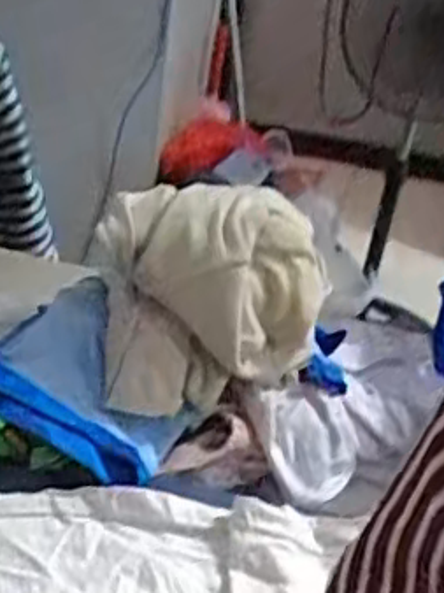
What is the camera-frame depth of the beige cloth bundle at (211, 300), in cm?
81.6
